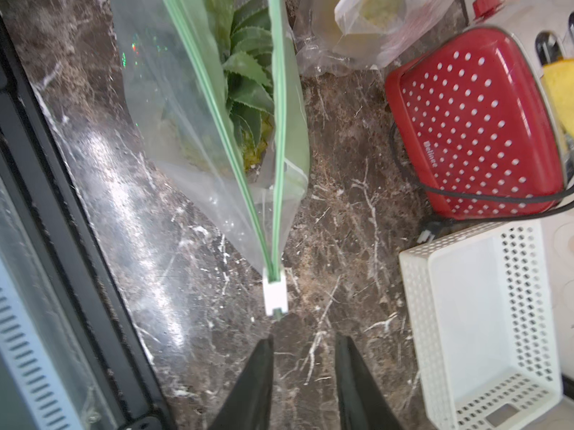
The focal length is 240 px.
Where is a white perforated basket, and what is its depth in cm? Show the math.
Pixel: (476, 287)
Endpoints: (413, 338), (552, 319)
Apparent span = √((552 − 413)² + (338 − 319)²) = 140 px
Real span ≈ 26.5 cm
Distance = focal length × real span ÷ apparent span = 240 × 26.5 ÷ 140 = 45.4 cm
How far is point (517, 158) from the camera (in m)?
0.29
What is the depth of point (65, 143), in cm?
29.8
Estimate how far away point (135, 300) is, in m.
0.32
